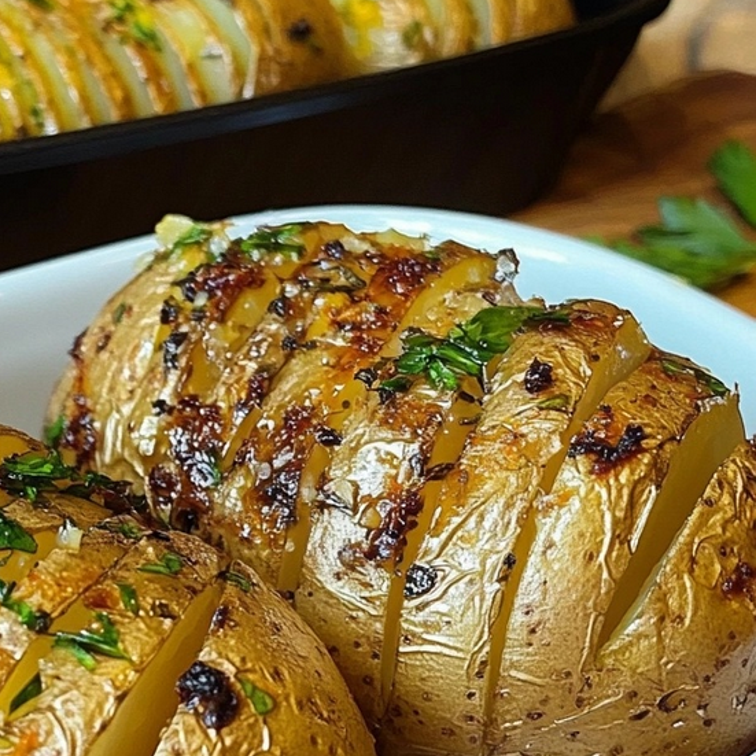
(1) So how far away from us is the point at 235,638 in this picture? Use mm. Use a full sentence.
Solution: The point at 235,638 lies at roughly 266 millimetres from the camera.
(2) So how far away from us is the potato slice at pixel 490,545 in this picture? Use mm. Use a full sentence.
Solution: The depth of the potato slice at pixel 490,545 is 284 millimetres.
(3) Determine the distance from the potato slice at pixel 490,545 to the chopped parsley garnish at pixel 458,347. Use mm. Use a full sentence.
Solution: The vector from the potato slice at pixel 490,545 to the chopped parsley garnish at pixel 458,347 has a length of 33 millimetres.
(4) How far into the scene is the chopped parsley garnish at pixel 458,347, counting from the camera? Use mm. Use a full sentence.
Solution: The camera is separated from the chopped parsley garnish at pixel 458,347 by 305 millimetres.
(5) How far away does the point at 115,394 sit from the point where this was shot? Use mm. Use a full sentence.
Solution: Along the camera's viewing axis, the point at 115,394 is 326 millimetres out.
